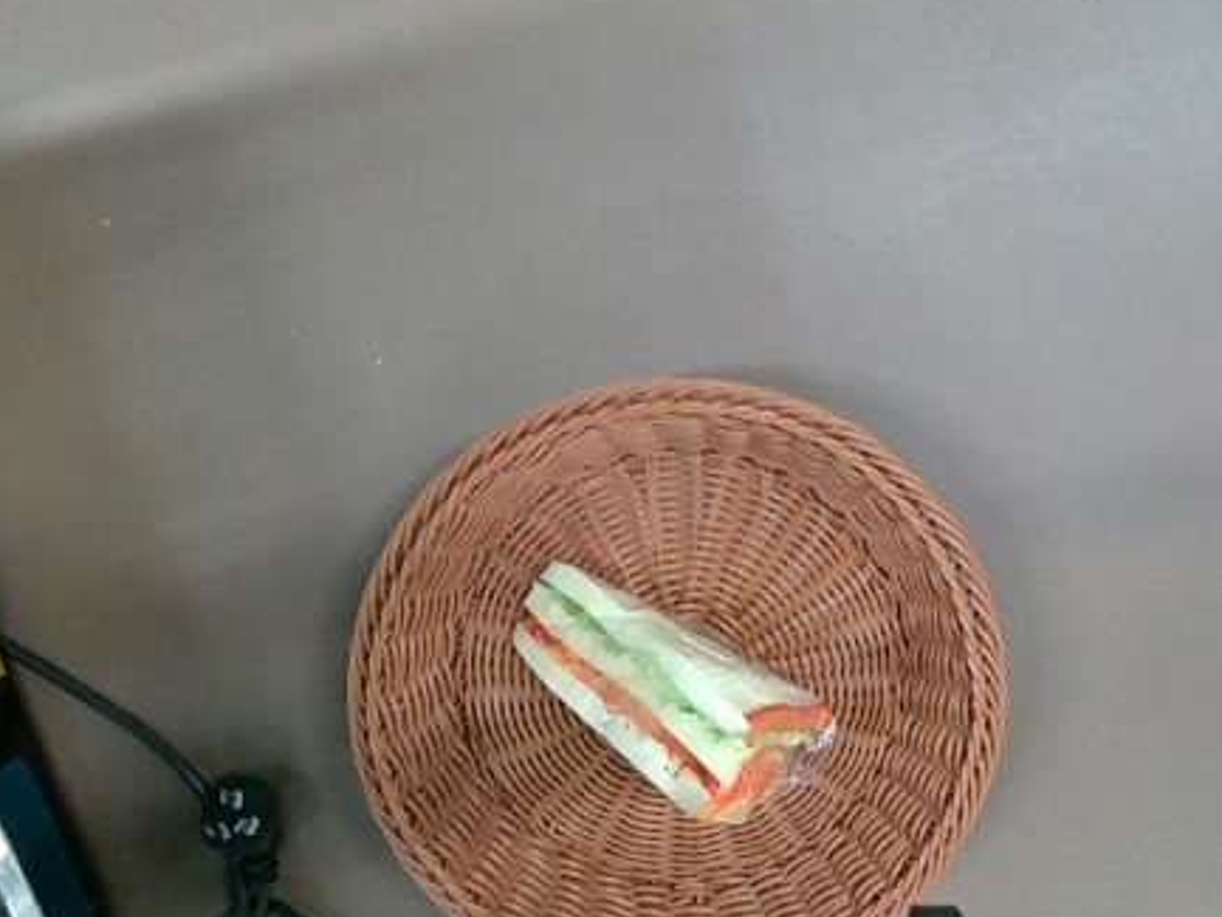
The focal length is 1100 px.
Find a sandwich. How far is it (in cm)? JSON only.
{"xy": [670, 689], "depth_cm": 45.0}
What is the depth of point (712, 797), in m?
0.432
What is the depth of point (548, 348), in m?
0.514
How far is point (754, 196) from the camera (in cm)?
50.6
